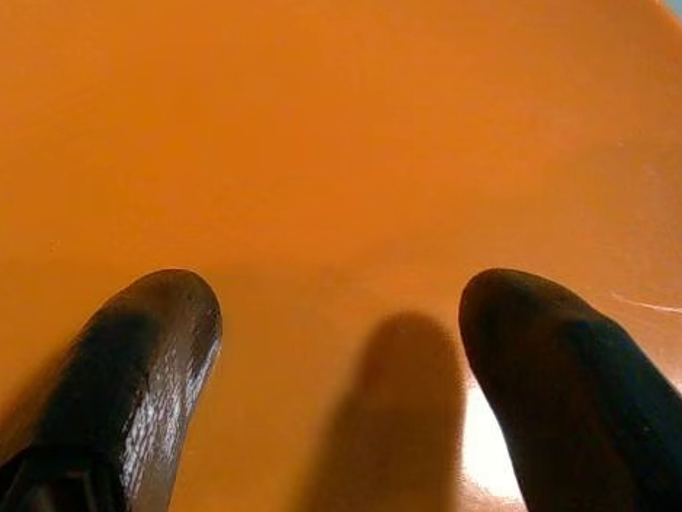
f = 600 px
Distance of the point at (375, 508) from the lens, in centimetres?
9.9 cm

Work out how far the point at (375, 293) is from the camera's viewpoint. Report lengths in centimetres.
11.5 cm

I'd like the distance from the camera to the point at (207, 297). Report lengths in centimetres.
9.6 cm

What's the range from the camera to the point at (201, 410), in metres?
0.099 m

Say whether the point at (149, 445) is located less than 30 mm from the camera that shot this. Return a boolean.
false

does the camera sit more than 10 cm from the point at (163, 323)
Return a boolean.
false

